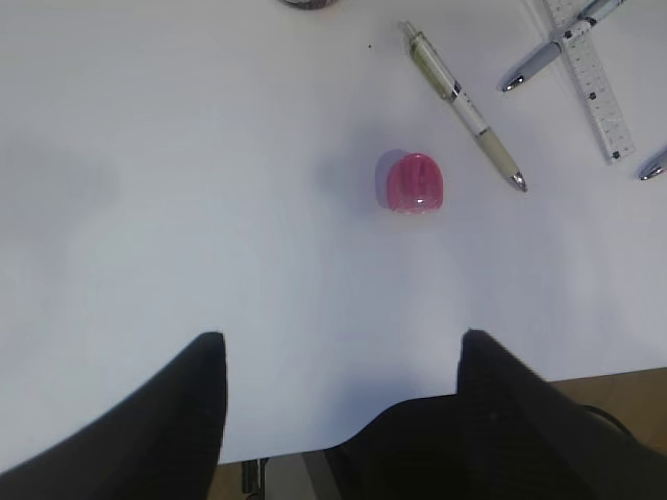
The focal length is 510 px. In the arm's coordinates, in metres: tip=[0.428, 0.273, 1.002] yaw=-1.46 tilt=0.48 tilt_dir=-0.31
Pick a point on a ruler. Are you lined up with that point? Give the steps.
Ruler: at (594, 88)
Going straight down, the gripper lands at: (266, 301)
Error right in the image ≈ 0.247 m
Error up in the image ≈ 0.164 m
Image right, in the arm's axes = (cos(yaw), sin(yaw)) = (cos(-1.46), sin(-1.46)) = (0.111, -0.994)
Image up, in the arm's axes = (-sin(yaw), cos(yaw)) = (0.994, 0.111)
Move = error right × image right + error up × image up = 0.247 × (0.111, -0.994) + 0.164 × (0.994, 0.111) = (0.190, -0.227) m
New position = tip + move = (0.428, 0.273) + (0.190, -0.227) = (0.618, 0.046) m
Distance to move = √(0.190² + (-0.227)²) = 0.296 m
Lined up (within 0.02 m)? 0.296 ≥ 0.02, so no
